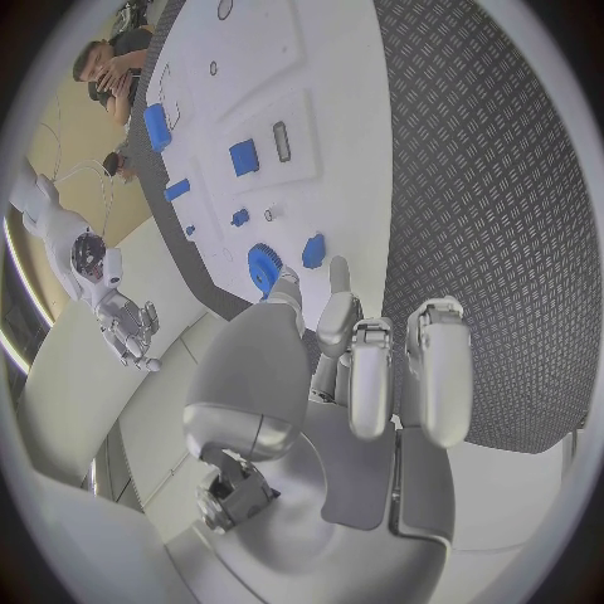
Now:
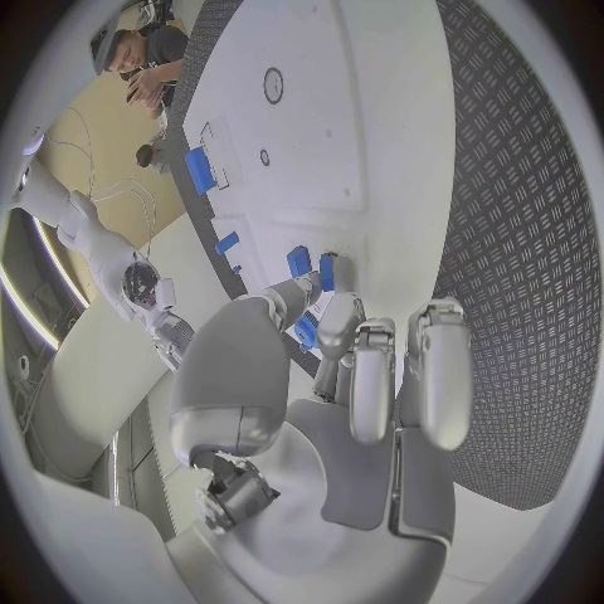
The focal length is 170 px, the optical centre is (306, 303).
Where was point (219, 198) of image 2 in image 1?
[173, 153]
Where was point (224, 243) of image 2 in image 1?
[173, 190]
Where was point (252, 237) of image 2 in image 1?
[203, 179]
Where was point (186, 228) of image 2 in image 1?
[151, 230]
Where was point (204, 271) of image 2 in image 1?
[171, 278]
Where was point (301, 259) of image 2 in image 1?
[244, 150]
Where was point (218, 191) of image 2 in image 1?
[173, 148]
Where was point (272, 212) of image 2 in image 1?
[219, 128]
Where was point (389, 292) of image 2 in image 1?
[345, 145]
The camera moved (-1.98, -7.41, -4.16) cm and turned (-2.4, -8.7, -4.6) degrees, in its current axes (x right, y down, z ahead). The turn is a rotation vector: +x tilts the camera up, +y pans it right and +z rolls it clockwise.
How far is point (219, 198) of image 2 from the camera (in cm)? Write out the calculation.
In image 1: (173, 153)
Lens distortion: too large to triangulate
Estimated depth: about 25.1 cm
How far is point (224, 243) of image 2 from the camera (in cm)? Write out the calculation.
In image 1: (173, 190)
Lens distortion: too large to triangulate
Estimated depth: about 23.3 cm
